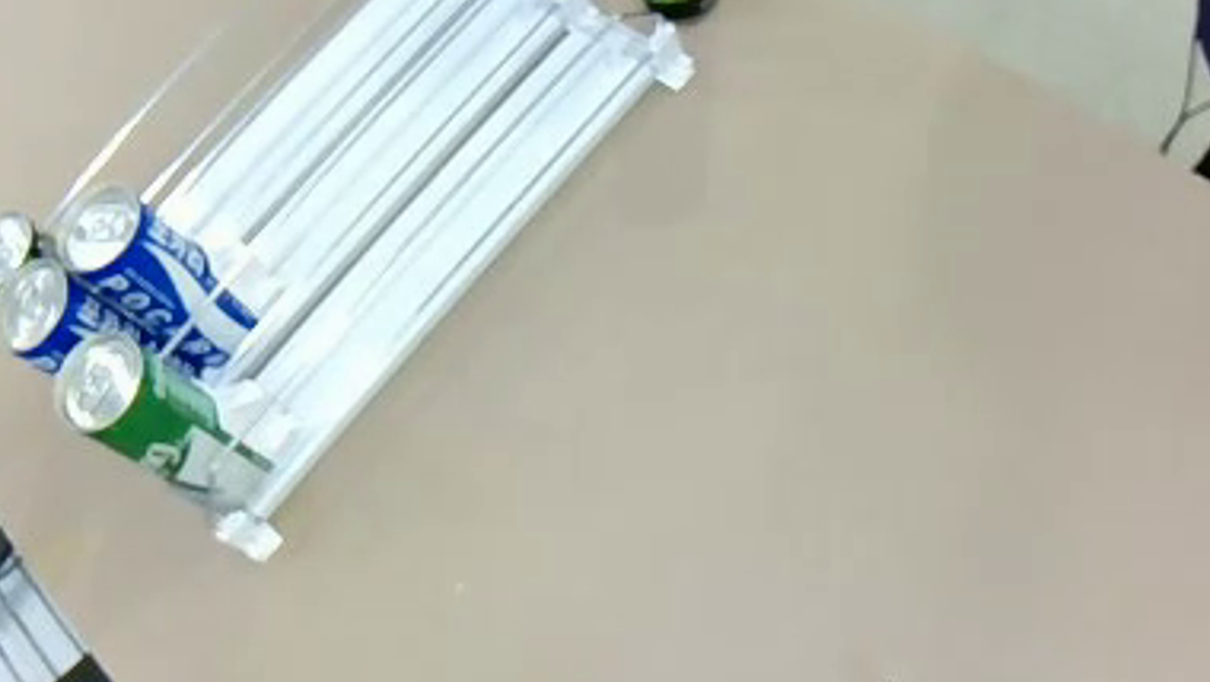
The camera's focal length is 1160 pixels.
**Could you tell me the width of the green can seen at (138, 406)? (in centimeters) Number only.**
4.9

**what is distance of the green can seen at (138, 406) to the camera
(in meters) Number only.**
0.523

